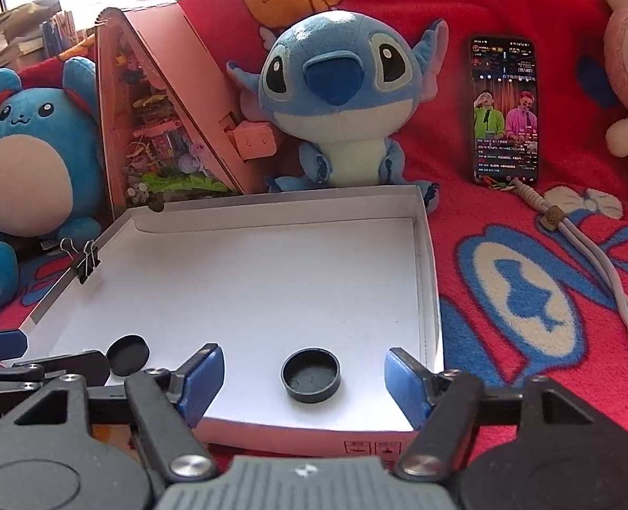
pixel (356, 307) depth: 26.7 centimeters
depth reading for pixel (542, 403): 7.7 centimeters
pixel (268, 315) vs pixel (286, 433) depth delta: 10.6 centimeters
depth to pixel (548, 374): 19.4 centimeters
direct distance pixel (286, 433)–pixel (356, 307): 11.6 centimeters
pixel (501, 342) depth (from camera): 22.2 centimeters
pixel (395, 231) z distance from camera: 32.9 centimeters
